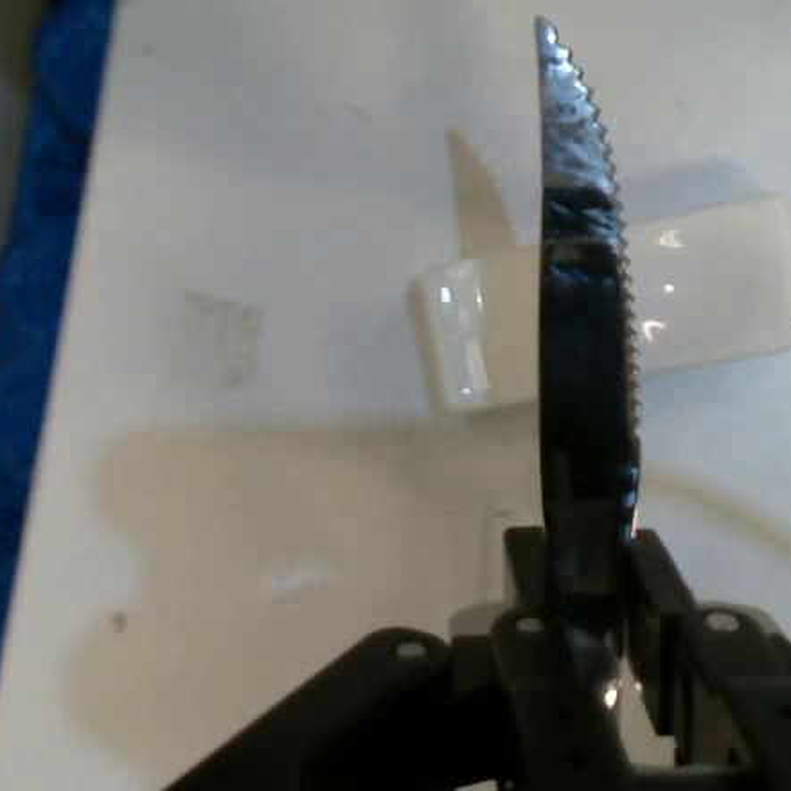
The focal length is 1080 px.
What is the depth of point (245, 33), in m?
0.245
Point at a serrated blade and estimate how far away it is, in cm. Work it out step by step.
Pixel: (588, 439)
Endpoints: (540, 310), (630, 309)
Size in pixels = √((630 - 540)² + (310 - 309)²) = 90 px
True size ≈ 1.3 cm
Distance = focal length × true size / size in pixels = 1080 × 1.3 / 90 = 15.6 cm
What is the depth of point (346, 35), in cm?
24.2
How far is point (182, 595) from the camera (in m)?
0.252
